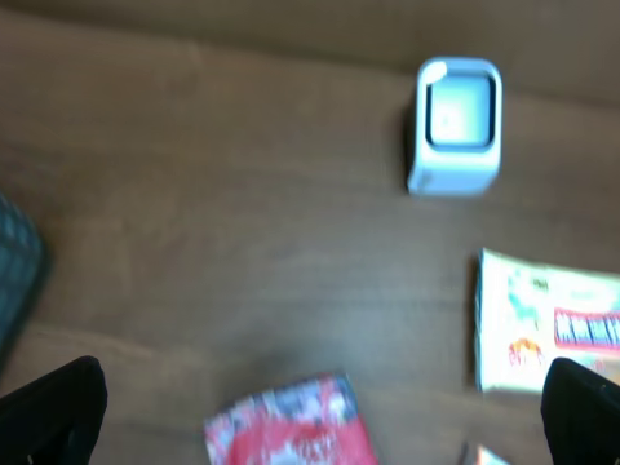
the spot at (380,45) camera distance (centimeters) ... 51.3
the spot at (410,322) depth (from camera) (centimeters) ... 43.7
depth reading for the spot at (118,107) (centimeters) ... 51.1
